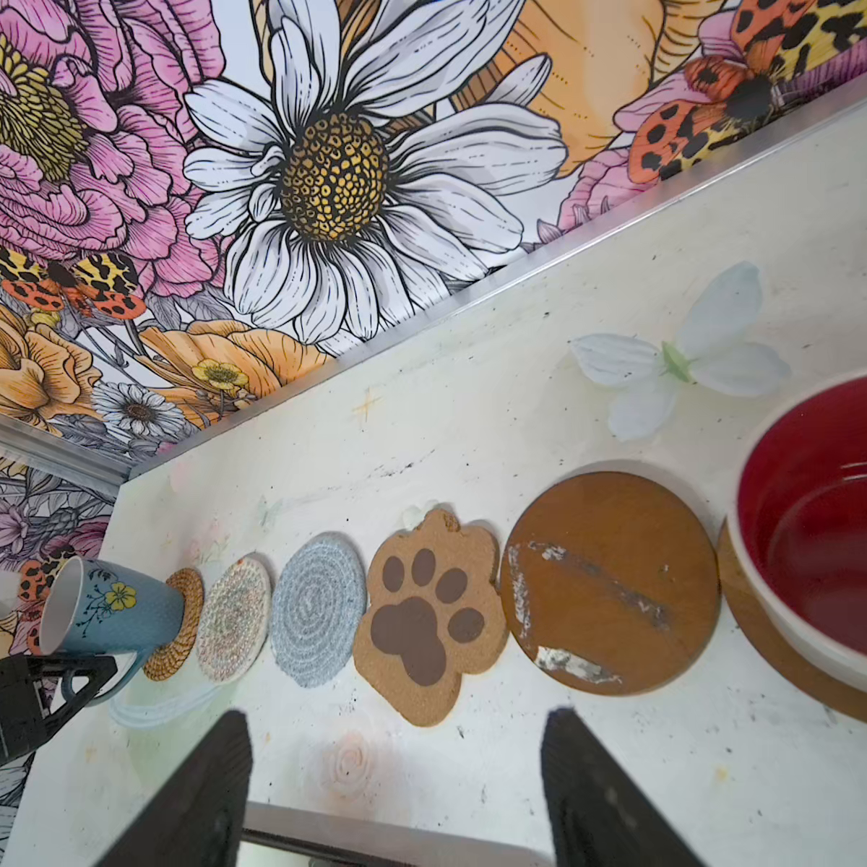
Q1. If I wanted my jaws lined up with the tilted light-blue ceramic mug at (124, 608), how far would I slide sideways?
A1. Left 24.3 centimeters

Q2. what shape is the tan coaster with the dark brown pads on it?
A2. a paw print

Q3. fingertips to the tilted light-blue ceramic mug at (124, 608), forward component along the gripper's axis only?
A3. Roughly 28.1 centimeters

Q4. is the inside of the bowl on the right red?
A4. yes, it's red

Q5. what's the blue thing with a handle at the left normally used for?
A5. It's a mug, used for drinking things like coffee or tea.

